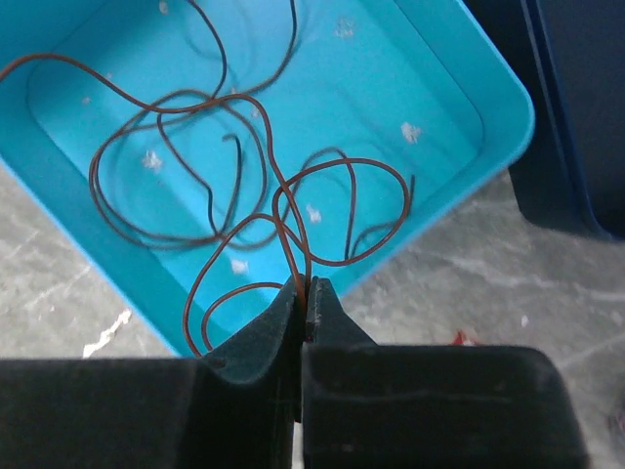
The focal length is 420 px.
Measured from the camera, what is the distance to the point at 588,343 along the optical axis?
0.239 m

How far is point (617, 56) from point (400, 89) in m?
0.117

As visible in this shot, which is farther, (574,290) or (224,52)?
(574,290)

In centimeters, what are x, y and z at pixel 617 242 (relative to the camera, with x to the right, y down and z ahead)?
(13.0, 0.4, 17.4)

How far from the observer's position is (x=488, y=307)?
0.778 feet

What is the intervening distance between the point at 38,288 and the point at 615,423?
1.130ft

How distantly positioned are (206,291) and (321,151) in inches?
3.88

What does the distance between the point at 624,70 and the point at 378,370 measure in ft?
0.865

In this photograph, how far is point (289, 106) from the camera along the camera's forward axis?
0.222m

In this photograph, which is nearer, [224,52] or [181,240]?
[224,52]

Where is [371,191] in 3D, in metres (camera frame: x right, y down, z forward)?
(0.032, -0.023, 0.226)

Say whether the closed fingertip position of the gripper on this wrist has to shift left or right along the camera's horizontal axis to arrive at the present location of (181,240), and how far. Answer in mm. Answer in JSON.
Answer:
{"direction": "left", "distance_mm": 71}

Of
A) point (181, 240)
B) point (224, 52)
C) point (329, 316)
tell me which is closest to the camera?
point (329, 316)

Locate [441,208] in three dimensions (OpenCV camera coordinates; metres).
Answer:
(0.053, -0.011, 0.172)

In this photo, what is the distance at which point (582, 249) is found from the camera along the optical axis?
0.232m

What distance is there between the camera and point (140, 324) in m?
0.242

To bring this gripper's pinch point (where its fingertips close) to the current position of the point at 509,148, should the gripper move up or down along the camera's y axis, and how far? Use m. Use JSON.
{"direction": "up", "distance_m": 0.054}

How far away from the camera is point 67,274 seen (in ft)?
0.783

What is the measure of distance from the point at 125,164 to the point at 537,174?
8.22 inches

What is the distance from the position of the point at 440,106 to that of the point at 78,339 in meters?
0.238

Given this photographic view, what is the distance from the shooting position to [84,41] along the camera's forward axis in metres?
0.218

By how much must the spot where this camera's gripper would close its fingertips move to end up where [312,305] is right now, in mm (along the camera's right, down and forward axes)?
(0, 1, -36)

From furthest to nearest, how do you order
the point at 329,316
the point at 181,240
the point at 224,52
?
the point at 181,240 > the point at 224,52 > the point at 329,316

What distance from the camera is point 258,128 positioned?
0.733ft

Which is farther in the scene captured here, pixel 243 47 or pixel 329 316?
pixel 243 47

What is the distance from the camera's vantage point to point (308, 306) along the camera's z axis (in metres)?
0.115

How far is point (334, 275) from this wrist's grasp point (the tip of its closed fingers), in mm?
80
